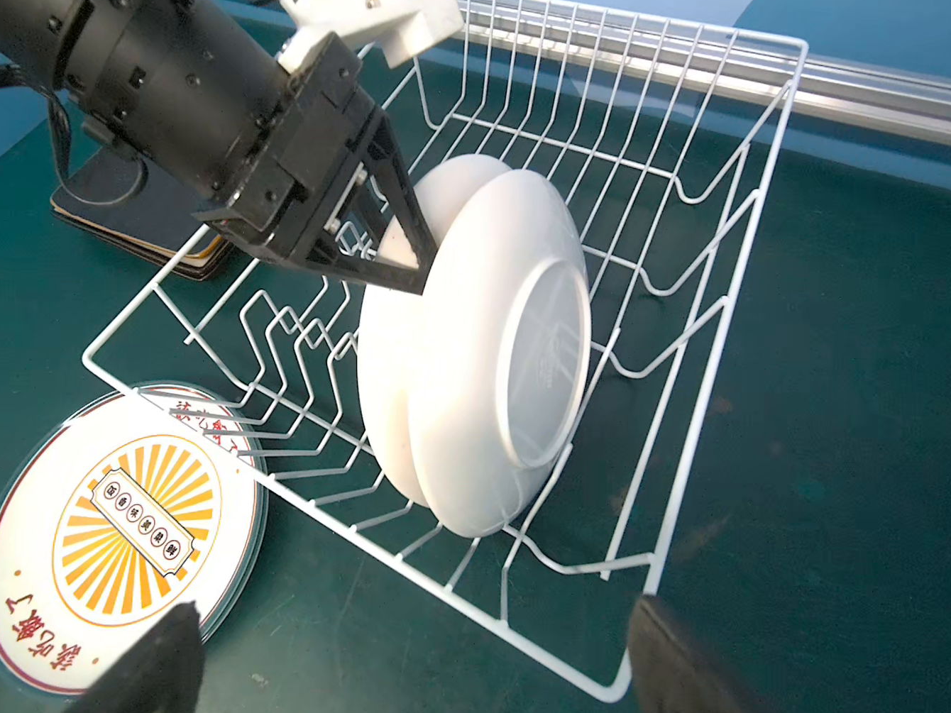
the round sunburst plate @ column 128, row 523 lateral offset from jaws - Left: 20 centimetres
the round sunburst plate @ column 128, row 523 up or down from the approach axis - Down
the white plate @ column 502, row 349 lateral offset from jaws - Right: 5 centimetres
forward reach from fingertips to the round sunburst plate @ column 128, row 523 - 20 centimetres
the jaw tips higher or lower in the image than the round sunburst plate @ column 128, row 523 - Lower
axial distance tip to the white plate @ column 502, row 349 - 14 centimetres
